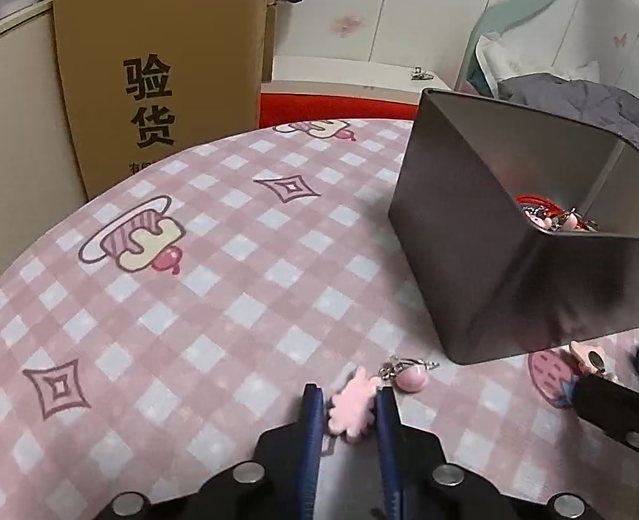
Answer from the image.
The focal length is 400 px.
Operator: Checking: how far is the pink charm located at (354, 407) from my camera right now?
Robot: 12.3 cm
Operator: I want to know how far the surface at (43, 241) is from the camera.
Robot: 16.3 cm
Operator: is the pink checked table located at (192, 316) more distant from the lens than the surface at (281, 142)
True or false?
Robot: false
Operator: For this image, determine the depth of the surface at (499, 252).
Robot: 11.0 cm
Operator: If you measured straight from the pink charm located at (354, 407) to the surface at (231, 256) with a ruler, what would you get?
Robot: 8.2 cm
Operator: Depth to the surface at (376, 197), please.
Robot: 20.7 cm
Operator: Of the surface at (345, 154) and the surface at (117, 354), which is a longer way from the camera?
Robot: the surface at (345, 154)
